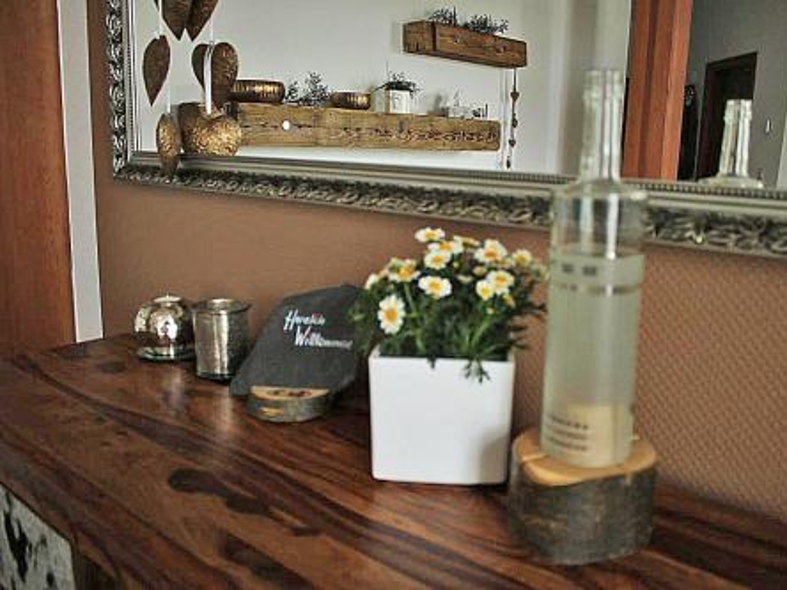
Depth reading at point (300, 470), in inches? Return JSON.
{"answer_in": 39.5}
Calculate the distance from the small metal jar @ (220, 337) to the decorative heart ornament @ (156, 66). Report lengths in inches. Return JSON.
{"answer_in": 17.5}
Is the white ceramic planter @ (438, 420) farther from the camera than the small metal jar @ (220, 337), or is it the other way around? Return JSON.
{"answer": "small metal jar"}
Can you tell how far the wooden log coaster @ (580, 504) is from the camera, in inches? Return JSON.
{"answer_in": 33.0}
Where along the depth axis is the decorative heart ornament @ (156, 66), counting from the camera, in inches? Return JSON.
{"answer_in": 58.1}
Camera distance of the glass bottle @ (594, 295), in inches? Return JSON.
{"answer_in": 33.0}
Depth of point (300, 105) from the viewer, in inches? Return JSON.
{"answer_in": 49.8}
